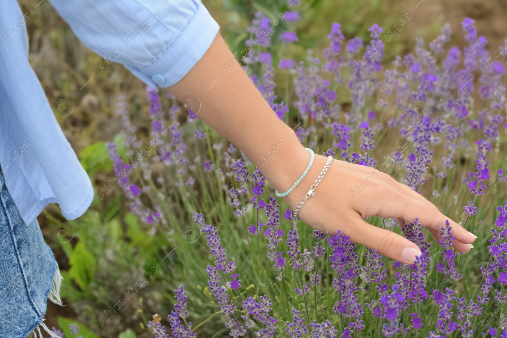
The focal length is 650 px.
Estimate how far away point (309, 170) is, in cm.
54.9
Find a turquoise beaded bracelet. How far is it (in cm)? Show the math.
Pixel: (300, 177)
Edge pixels: (282, 196), (314, 152)
Apparent size = √((314 − 282)² + (196 − 152)²) = 54 px
Physical size ≈ 4.8 cm
Depth = focal length × physical size / apparent size = 650 × 4.8 / 54 = 57.8 cm
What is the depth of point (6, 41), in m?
0.50
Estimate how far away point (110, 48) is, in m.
0.50
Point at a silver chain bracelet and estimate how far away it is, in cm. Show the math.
Pixel: (312, 188)
Edge pixels: (294, 221), (332, 157)
Apparent size = √((332 − 294)² + (221 − 157)²) = 74 px
Physical size ≈ 6.3 cm
Depth = focal length × physical size / apparent size = 650 × 6.3 / 74 = 55.3 cm
